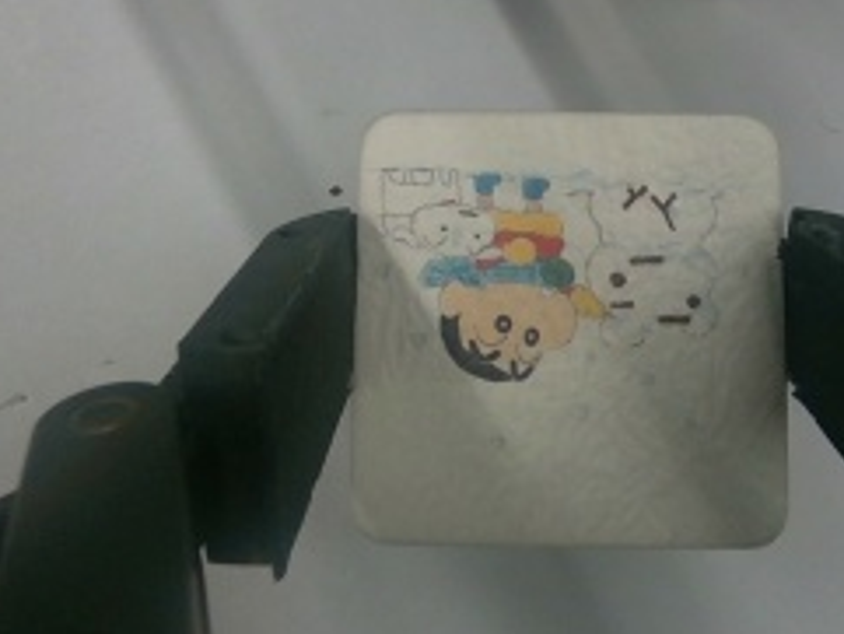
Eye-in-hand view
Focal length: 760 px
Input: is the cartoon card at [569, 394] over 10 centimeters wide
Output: No
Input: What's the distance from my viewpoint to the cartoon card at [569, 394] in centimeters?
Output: 8.7 centimeters
